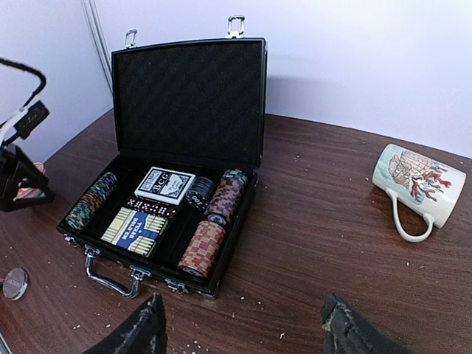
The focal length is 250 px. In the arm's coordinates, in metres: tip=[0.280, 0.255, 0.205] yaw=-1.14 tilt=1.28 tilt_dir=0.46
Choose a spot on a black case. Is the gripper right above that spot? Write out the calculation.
Black case: pixel (240, 221)
Where the gripper would land: below the picture
Error right in the picture ≈ -0.019 m
Error up in the picture ≈ 0.181 m
Picture right, in the arm's axes = (cos(yaw), sin(yaw)) = (cos(-1.14), sin(-1.14)) = (0.418, -0.909)
Picture up, in the arm's axes = (-sin(yaw), cos(yaw)) = (0.909, 0.418)
Move = error right * picture right + error up * picture up = -0.019 * (0.418, -0.909) + 0.181 * (0.909, 0.418) = (0.157, 0.093) m
Target = tip + move = (0.280, 0.255) + (0.157, 0.093) = (0.437, 0.348) m
Length of the move = sqrt(0.157^2 + 0.093^2) = 0.182 m
Lined up (within 0.02 m)? 0.182 >= 0.02, so no
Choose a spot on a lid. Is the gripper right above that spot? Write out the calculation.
Lid: pixel (188, 103)
Where the gripper would land: below the picture
Error right in the picture ≈ -0.095 m
Error up in the picture ≈ 0.352 m
Picture right, in the arm's axes = (cos(yaw), sin(yaw)) = (cos(-1.14), sin(-1.14)) = (0.418, -0.909)
Picture up, in the arm's axes = (-sin(yaw), cos(yaw)) = (0.909, 0.418)
Move = error right * picture right + error up * picture up = -0.095 * (0.418, -0.909) + 0.352 * (0.909, 0.418) = (0.280, 0.233) m
Target = tip + move = (0.280, 0.255) + (0.280, 0.233) = (0.560, 0.488) m
Length of the move = sqrt(0.280^2 + 0.233^2) = 0.364 m
Lined up (within 0.02 m)? 0.364 >= 0.02, so no
